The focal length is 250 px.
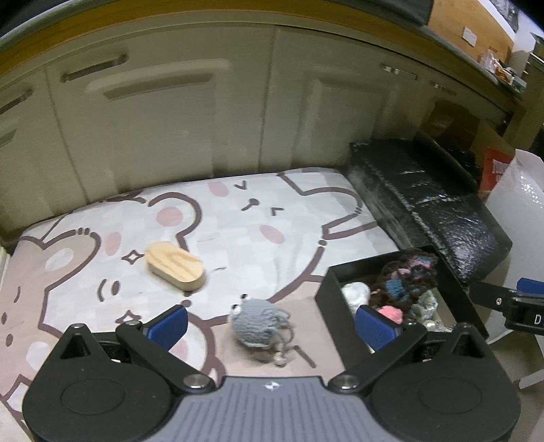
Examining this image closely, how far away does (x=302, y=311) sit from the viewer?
1.037ft

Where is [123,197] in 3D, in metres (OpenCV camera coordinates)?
(-0.271, -0.092, 0.405)

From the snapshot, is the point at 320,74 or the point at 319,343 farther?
the point at 320,74

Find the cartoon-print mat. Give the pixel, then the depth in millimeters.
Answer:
(238,224), 403 millimeters

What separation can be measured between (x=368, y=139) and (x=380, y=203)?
18.2cm

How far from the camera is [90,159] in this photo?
333 millimetres

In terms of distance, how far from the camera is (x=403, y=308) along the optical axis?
0.918 ft

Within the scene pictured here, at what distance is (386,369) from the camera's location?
0.062 m

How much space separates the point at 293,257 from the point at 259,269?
0.054 metres

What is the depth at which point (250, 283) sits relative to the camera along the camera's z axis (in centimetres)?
33.6

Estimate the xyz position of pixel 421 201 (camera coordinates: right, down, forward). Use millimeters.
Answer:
(261, -80, 380)

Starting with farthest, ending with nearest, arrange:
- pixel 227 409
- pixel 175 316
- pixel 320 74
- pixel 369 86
pixel 369 86, pixel 320 74, pixel 175 316, pixel 227 409

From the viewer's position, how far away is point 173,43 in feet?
0.801

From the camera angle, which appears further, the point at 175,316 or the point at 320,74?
the point at 320,74

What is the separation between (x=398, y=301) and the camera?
0.908 feet

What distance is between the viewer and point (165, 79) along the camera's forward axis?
0.287 m

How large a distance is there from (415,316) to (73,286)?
495 millimetres

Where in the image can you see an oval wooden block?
[175, 265]

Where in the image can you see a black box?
[332,289]

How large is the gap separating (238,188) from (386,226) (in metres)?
0.282
